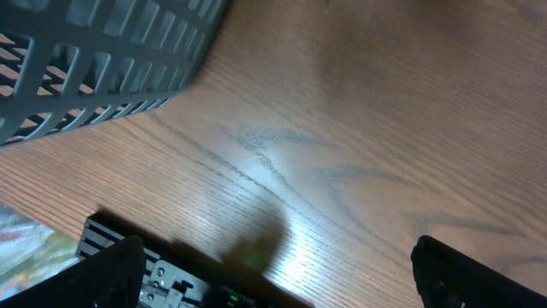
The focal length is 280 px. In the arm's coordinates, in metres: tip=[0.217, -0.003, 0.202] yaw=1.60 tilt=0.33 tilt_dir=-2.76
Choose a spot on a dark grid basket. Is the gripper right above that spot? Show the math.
Dark grid basket: pixel (101, 56)
Spot straight below the gripper: (296, 155)
Gap right in the picture ≈ -0.104 m
Gap up in the picture ≈ 0.078 m
Picture right, in the arm's axes = (cos(yaw), sin(yaw)) = (cos(1.60), sin(1.60)) = (-0.029, 1.000)
Picture up, in the arm's axes = (-sin(yaw), cos(yaw)) = (-1.000, -0.029)
Move = gap right × picture right + gap up × picture up = -0.104 × (-0.029, 1.000) + 0.078 × (-1.000, -0.029) = (-0.075, -0.106) m
Goal = tip + move = (0.217, -0.003) + (-0.075, -0.106) = (0.142, -0.109) m
Length of the move = √((-0.075)² + (-0.106)²) = 0.130 m
Lined up (within 0.02 m)? 0.130 ≥ 0.02, so no
